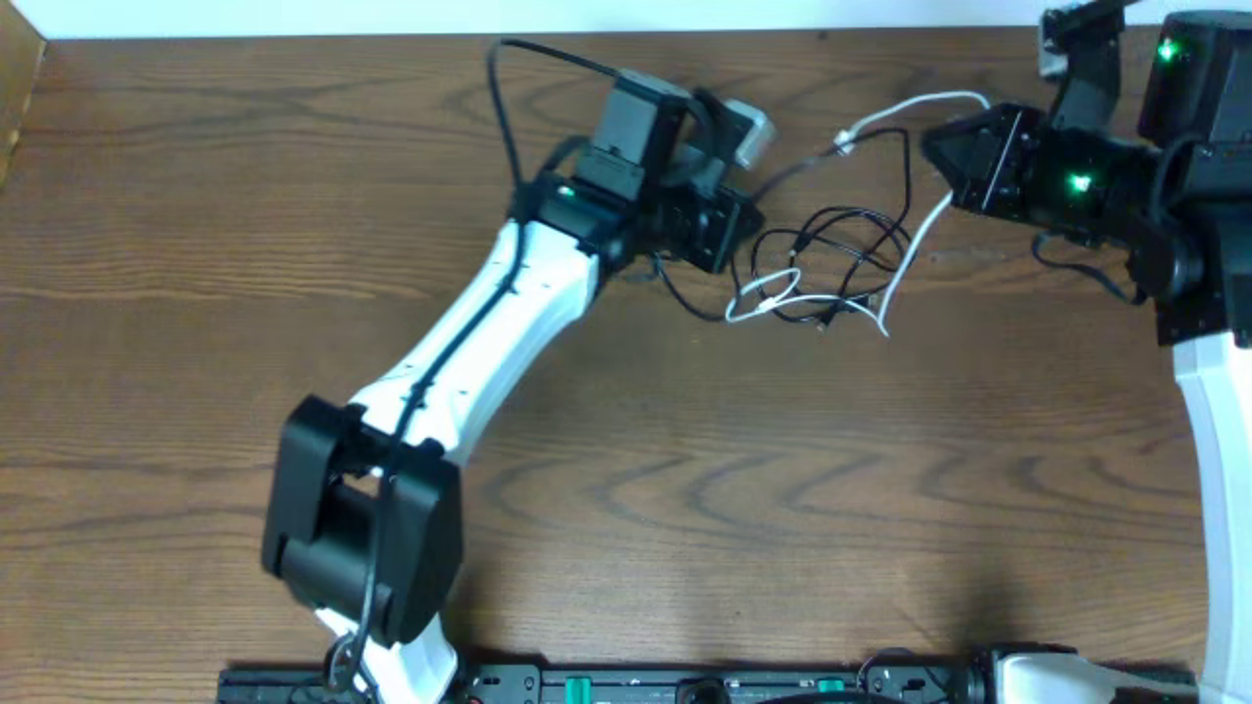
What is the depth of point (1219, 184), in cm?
43.6
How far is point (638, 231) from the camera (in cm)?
60.2
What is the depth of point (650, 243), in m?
0.684
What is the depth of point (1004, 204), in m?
0.538
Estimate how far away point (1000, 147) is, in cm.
52.0
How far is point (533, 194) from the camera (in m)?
0.580
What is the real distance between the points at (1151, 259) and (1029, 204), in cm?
11.7
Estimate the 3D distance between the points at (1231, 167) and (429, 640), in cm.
54.9
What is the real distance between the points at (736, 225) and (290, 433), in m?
0.377
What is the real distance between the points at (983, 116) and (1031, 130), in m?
0.050
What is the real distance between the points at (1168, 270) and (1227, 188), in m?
0.065
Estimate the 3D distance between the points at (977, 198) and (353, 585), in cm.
41.8
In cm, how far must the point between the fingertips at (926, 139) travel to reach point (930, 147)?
1.2
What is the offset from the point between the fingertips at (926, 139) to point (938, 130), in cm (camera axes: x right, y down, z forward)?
0.3, -0.3, -1.4
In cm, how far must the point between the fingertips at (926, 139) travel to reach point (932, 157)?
1.9
